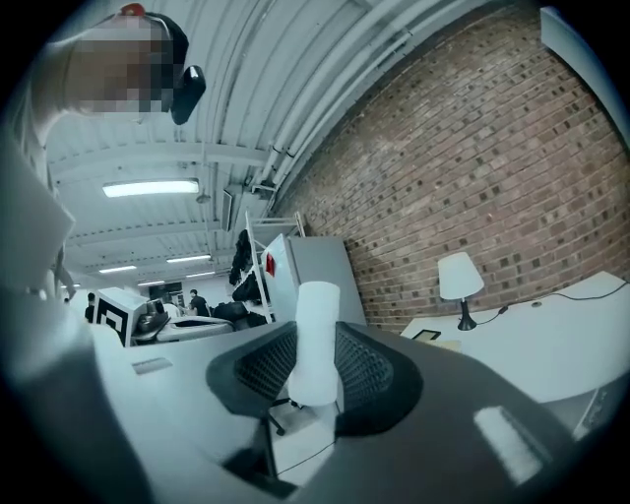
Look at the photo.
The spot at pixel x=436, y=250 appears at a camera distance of 72 cm.
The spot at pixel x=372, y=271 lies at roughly 109 cm from the camera.
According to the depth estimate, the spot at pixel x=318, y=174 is 144 cm from the camera.
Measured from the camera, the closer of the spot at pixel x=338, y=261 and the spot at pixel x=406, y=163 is the spot at pixel x=406, y=163.
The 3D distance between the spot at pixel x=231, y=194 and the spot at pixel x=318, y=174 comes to 126 cm.
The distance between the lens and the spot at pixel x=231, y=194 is 183 cm.
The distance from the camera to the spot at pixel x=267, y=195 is 201 cm.
